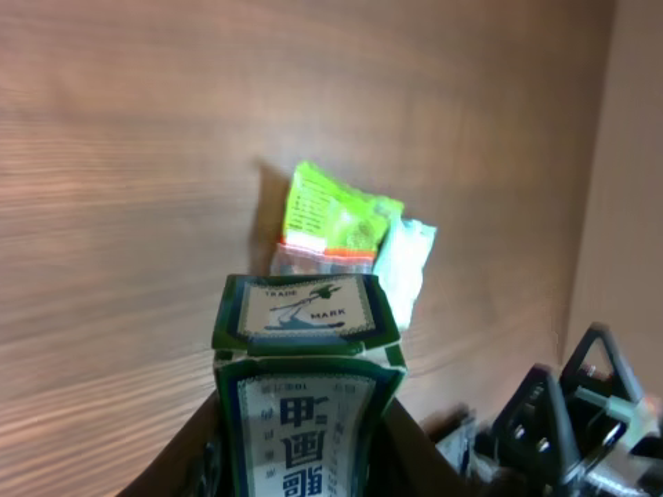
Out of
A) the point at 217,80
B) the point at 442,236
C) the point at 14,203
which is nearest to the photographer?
the point at 14,203

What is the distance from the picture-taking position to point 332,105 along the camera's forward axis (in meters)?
0.41

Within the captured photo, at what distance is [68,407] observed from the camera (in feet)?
0.96

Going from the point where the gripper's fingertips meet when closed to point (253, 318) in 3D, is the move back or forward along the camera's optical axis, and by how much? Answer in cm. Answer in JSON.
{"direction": "back", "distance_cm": 1.7}

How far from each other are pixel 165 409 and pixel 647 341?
2.841 ft

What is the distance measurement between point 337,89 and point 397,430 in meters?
0.38

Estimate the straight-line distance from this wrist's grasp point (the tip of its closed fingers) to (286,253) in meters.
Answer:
0.28

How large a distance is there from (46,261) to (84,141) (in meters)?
0.08

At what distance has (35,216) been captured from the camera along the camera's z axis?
260 mm

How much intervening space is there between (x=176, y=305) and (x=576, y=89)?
73.9cm

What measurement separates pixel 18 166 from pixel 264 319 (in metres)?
0.25

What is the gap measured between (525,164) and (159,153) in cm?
55.5

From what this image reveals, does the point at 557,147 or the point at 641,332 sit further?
the point at 641,332

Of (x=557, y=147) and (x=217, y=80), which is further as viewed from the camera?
(x=557, y=147)

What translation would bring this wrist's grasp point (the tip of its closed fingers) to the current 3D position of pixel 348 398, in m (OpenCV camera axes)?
(0.010, -0.009, -0.020)

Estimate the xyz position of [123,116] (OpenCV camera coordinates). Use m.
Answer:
(-0.137, -0.087, 0.286)

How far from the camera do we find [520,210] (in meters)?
0.69

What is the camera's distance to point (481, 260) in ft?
2.10

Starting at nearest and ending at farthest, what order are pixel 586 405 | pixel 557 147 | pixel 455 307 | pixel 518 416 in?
pixel 518 416, pixel 586 405, pixel 455 307, pixel 557 147

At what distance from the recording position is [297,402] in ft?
0.24

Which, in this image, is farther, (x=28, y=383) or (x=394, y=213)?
(x=394, y=213)

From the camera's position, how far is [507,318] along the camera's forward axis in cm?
73.2

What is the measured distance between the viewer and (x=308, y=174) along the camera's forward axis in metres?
0.37

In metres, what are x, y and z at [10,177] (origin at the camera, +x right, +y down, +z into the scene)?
(-0.187, -0.041, 0.248)

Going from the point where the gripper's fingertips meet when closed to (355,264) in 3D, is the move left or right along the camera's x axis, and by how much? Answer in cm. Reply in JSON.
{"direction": "right", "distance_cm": 2.9}

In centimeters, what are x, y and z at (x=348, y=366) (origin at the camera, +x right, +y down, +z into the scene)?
(0.3, 1.9, 7.2)

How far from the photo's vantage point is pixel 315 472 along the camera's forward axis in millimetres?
81
